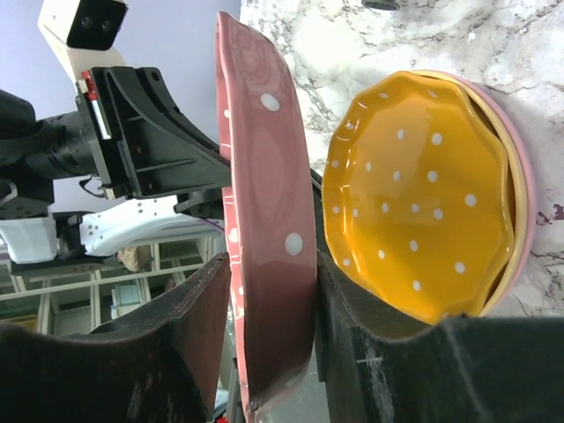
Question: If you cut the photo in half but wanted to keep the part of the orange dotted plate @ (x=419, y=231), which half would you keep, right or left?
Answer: right

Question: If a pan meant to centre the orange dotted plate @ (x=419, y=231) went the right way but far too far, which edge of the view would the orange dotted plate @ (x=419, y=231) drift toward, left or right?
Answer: left

